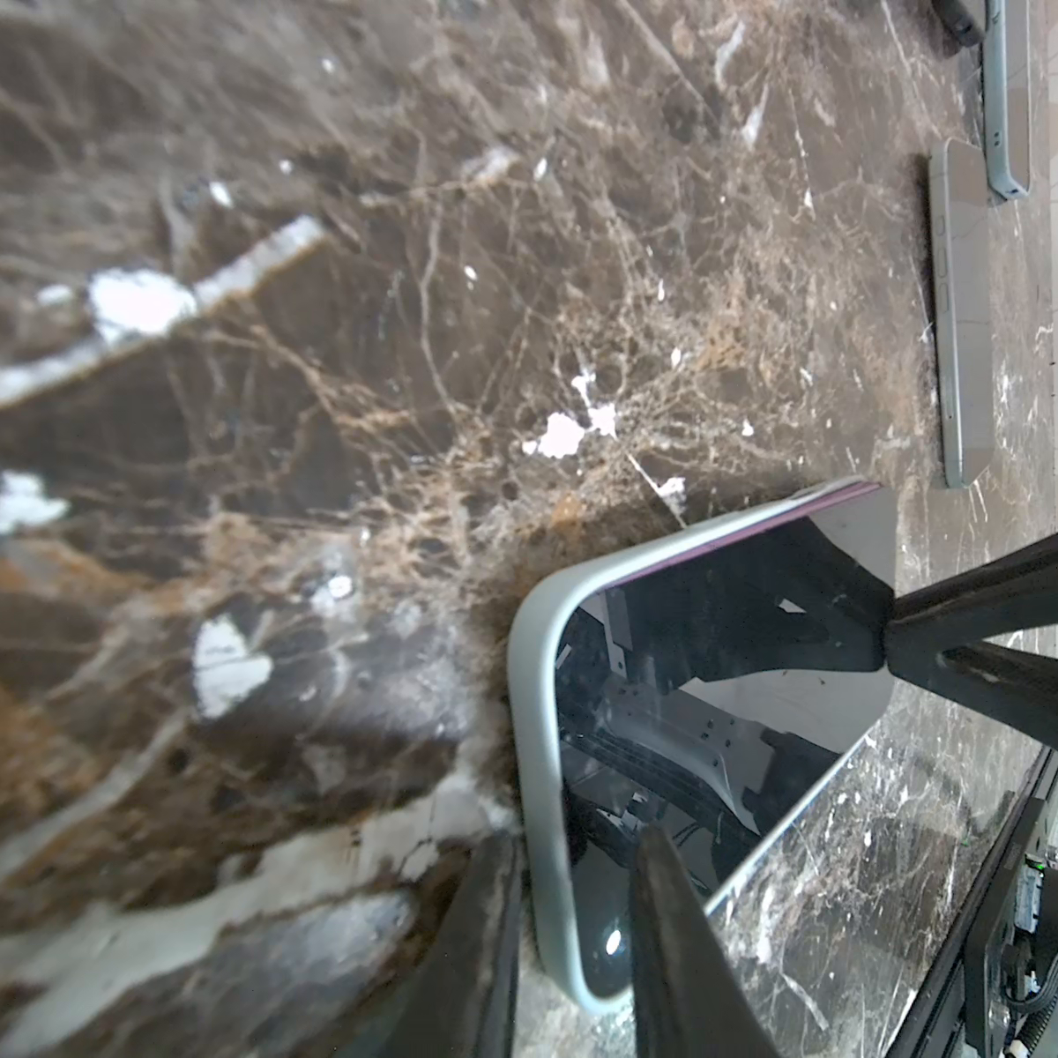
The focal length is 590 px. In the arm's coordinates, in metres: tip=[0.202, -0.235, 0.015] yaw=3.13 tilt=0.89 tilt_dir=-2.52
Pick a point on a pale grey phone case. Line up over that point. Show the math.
Pale grey phone case: pixel (537, 733)
Spot straight below the gripper: (566, 871)
Gap right in the picture ≈ -0.004 m
Gap up in the picture ≈ 0.021 m
Picture right, in the arm's axes = (cos(yaw), sin(yaw)) = (cos(3.13), sin(3.13)) = (-1.000, 0.012)
Picture up, in the arm's axes = (-sin(yaw), cos(yaw)) = (-0.012, -1.000)
Move = gap right * picture right + gap up * picture up = -0.004 * (-1.000, 0.012) + 0.021 * (-0.012, -1.000) = (0.004, -0.021) m
Goal = tip + move = (0.202, -0.235) + (0.004, -0.021) = (0.206, -0.256) m
Distance to move = sqrt(0.004^2 + (-0.021)^2) = 0.021 m
Lined up to begin with (within 0.02 m)? 0.021 >= 0.02, so no
